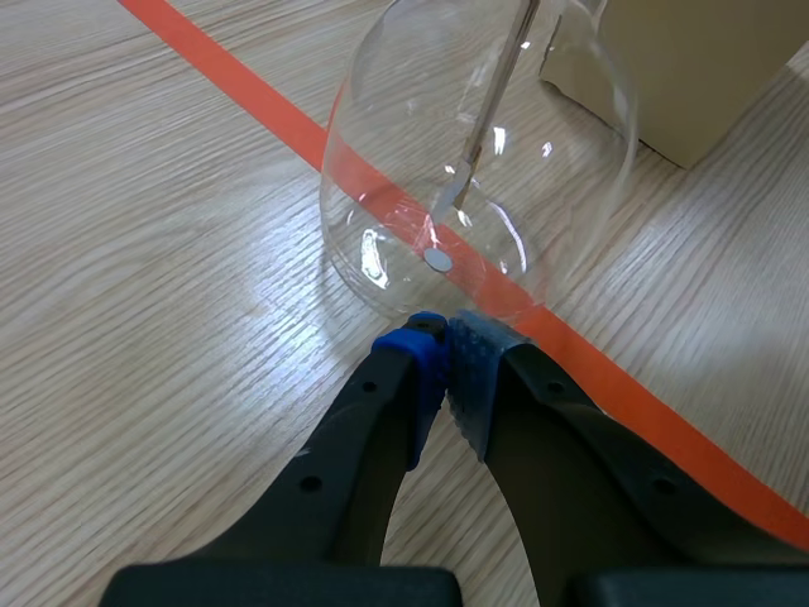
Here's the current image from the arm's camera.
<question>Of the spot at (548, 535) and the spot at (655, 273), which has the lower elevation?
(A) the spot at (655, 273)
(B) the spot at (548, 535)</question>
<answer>A</answer>
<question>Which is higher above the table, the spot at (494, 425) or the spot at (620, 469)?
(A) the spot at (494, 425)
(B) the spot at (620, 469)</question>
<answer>B</answer>
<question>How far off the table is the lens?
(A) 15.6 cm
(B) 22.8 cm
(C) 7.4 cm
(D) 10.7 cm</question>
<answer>A</answer>
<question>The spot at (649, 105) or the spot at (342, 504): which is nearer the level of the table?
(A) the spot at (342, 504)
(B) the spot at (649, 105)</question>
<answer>B</answer>
